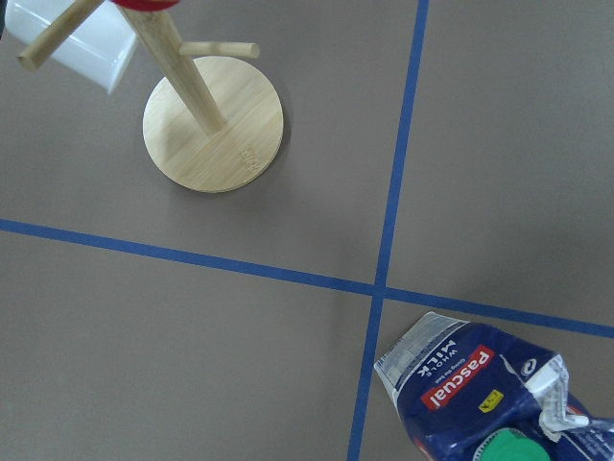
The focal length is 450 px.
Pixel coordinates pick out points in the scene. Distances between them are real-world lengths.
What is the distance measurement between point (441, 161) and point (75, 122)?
341 millimetres

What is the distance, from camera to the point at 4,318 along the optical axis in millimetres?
395

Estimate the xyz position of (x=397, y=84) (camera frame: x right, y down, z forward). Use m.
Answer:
(0.084, -0.138, 0.414)

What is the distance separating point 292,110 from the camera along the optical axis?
0.413 meters

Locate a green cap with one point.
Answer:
(513, 449)

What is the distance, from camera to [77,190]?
0.408 metres

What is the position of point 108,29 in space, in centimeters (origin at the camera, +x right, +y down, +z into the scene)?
(-12.0, -12.3, 26.9)

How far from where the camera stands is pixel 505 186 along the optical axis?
0.401 m

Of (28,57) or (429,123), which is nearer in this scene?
(28,57)

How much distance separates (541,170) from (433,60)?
0.462 ft

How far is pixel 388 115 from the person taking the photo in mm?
411

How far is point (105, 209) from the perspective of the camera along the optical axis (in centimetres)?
40.6

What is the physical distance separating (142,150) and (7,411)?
257mm

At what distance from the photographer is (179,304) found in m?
0.394

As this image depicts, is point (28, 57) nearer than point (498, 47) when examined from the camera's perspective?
Yes

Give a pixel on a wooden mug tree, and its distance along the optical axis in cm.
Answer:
(214, 126), 38.6 cm

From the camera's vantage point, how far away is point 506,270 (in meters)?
0.392

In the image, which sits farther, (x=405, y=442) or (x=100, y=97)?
(x=100, y=97)

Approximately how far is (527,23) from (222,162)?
31.4 centimetres
